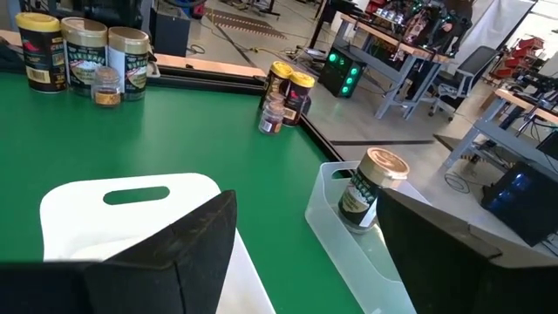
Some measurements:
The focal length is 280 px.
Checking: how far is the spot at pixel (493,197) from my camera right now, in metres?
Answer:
2.36 metres
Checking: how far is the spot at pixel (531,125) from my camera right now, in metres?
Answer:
2.58 metres
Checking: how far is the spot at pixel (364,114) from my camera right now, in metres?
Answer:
3.24 metres
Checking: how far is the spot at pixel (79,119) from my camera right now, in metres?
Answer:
0.42 metres
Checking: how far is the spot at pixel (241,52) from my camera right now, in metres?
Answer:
3.51 metres
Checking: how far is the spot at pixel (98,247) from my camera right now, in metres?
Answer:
0.27 metres
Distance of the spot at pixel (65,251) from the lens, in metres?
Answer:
0.25 metres
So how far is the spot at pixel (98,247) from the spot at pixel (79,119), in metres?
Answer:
0.24 metres
